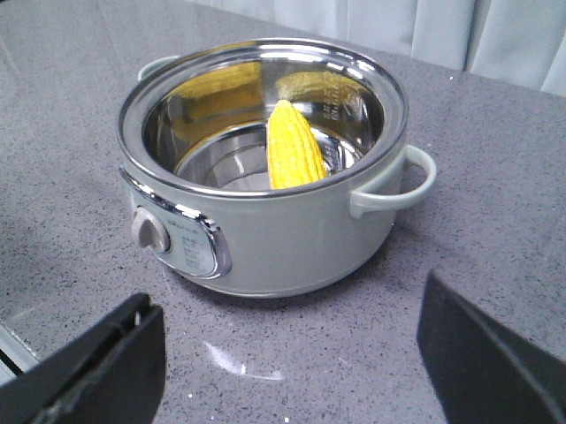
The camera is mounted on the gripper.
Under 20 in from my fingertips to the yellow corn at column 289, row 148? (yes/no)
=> yes
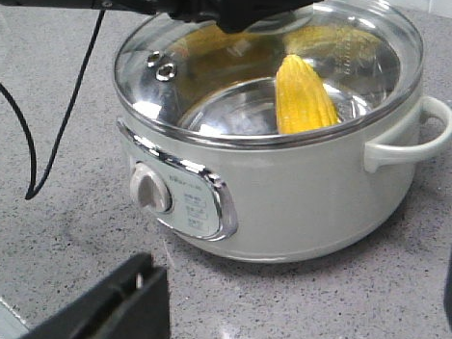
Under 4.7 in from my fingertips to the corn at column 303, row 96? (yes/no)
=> no
